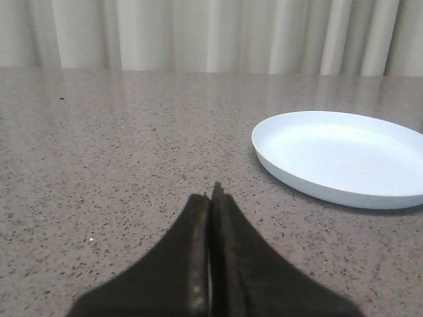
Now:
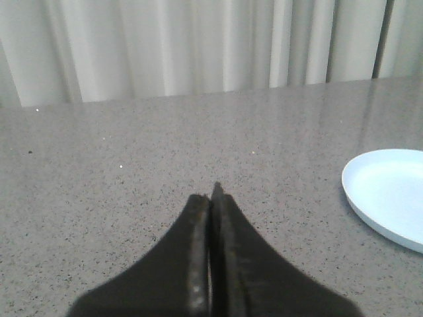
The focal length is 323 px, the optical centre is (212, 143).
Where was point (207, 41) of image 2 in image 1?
[257, 18]
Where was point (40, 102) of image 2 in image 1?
[80, 66]
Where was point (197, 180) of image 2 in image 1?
[237, 138]
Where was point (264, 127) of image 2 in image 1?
[314, 103]
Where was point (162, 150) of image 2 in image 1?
[199, 112]
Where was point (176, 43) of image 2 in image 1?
[225, 16]
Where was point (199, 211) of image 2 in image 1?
on the gripper
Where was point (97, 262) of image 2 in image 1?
[116, 194]
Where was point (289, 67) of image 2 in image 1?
[344, 54]
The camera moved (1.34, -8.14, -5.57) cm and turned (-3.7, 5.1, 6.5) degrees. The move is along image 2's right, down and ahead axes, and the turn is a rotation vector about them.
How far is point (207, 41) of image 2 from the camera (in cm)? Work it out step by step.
Same point in image 1: (257, 18)
Lens distortion: small
With the camera's turn undone = (257, 18) rotated by (3.7, -5.1, -6.5) degrees = (213, -8)
Parallax in y = -8 - 41 = -49 px
Pixels from centre = -8 - 143 = -151 px
Depth = (focal length * move down - pixels from centre * move ahead) / parallax = (323 * (-8.14) - (-151) * (-5.57)) / (-49) = (-2629.22 - 841.07) / (-49) = -3470.29 / (-49) = 70.8 cm
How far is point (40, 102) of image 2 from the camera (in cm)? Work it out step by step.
Same point in image 1: (80, 66)
Lens distortion: small
With the camera's turn undone = (80, 66) rotated by (3.7, -5.1, -6.5) degrees = (33, 58)
Parallax in y = 58 - 102 = -44 px
Pixels from centre = 58 - 143 = -85 px
Depth = (focal length * move down - pixels from centre * move ahead) / parallax = (323 * (-8.14) - (-85) * (-5.57)) / (-44) = (-2629.22 - 473.45) / (-44) = -3102.67 / (-44) = 70.5 cm
